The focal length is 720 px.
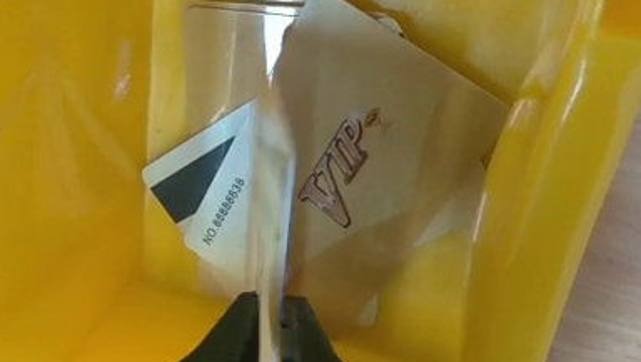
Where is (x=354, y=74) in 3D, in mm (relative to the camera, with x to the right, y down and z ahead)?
(8, -25, 172)

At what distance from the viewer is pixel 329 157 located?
0.18 metres

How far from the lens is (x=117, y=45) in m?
0.17

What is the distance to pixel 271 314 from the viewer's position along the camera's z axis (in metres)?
0.19

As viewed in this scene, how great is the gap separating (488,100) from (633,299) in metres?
0.06

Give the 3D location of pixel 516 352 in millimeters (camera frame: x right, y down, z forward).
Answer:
(30, 27, 111)

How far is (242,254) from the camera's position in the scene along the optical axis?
202mm

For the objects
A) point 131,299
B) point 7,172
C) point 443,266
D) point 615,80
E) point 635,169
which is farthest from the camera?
point 131,299

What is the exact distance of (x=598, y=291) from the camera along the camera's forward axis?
18.2 cm

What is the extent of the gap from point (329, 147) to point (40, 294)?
79 millimetres

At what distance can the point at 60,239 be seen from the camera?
17.2 centimetres

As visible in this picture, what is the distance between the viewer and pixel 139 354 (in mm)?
195

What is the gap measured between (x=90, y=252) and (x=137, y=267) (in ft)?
0.11

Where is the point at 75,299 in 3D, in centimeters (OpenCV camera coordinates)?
(-6.5, 3.1, 18.7)

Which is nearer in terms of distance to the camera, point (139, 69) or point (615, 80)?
point (615, 80)

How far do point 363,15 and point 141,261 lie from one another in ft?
0.34

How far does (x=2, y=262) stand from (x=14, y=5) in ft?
0.17

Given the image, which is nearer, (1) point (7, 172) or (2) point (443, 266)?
(1) point (7, 172)

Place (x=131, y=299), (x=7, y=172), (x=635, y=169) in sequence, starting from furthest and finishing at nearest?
1. (x=131, y=299)
2. (x=635, y=169)
3. (x=7, y=172)

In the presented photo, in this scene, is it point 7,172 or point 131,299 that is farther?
point 131,299

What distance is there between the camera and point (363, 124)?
0.579 ft

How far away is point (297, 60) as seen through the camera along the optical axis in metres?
0.17

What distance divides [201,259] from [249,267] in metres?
0.02
